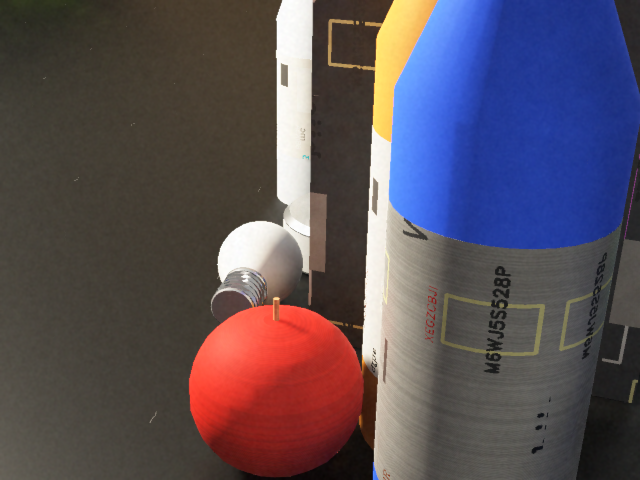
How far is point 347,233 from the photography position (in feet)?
1.490

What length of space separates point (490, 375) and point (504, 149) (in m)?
0.074

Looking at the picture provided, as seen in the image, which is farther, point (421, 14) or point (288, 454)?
point (288, 454)

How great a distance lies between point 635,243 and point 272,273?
0.195 meters

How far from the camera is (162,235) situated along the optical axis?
0.612 metres

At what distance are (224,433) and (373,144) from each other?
133mm

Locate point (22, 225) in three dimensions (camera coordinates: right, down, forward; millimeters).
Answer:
(-214, -10, 624)

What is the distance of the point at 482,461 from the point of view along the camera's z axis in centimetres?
28.6

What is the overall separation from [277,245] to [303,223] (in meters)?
0.055

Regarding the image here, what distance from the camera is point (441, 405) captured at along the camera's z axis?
28.3 centimetres

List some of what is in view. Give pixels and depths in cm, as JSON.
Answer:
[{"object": "bulb", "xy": [256, 268], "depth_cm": 48.6}]

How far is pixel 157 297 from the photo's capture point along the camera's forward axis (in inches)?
20.89

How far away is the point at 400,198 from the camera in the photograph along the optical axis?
0.272 m

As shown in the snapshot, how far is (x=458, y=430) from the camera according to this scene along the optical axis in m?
0.283

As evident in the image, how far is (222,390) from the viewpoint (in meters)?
0.352

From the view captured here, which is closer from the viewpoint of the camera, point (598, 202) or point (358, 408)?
point (598, 202)

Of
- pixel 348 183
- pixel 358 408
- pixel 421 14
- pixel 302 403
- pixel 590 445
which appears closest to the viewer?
pixel 421 14

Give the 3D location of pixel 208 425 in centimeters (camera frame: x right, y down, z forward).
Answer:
(-4.6, 7.7, 35.9)
